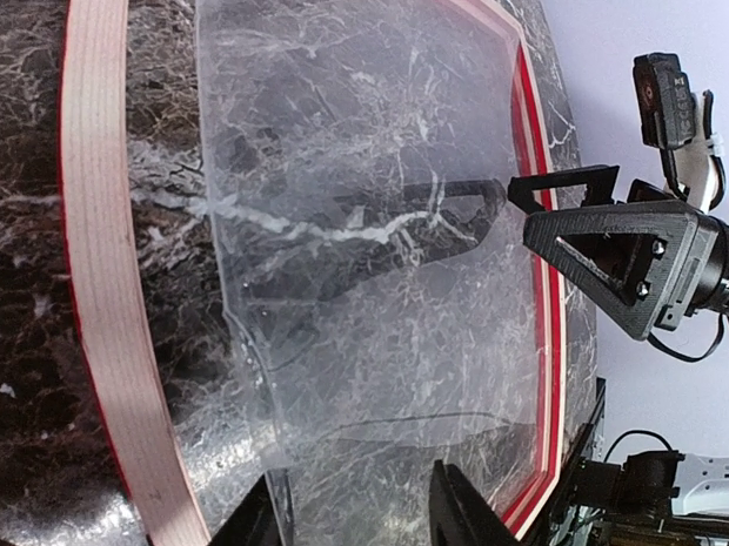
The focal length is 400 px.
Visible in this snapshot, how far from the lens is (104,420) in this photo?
0.255 ft

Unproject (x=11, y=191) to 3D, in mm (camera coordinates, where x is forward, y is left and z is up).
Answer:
(75, 92, 21)

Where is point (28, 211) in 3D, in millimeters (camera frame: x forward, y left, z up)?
(79, 88, 16)

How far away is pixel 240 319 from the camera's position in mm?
127

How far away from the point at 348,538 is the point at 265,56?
0.208 metres

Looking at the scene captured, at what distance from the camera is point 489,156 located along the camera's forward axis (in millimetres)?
262

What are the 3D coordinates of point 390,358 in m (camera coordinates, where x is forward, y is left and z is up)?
(0.181, -0.012, -0.039)

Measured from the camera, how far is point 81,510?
83mm

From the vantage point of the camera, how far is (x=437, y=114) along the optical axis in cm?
21.6

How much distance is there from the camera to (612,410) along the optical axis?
0.591 meters

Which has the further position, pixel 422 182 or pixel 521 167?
pixel 521 167

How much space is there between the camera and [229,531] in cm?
6.2

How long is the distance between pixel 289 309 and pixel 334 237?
0.035 meters

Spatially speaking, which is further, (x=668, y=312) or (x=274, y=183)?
(x=668, y=312)

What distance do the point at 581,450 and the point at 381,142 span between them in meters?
0.493

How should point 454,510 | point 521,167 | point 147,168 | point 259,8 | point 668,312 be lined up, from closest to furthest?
point 454,510 → point 147,168 → point 259,8 → point 668,312 → point 521,167

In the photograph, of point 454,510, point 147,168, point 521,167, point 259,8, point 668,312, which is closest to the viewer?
point 454,510

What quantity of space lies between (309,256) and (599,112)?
0.568 meters

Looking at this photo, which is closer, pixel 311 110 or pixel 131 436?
pixel 131 436

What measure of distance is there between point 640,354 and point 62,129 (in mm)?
722

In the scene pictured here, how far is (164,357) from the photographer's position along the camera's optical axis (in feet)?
0.352

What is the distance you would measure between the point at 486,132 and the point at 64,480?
292mm

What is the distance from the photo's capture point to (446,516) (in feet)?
0.246
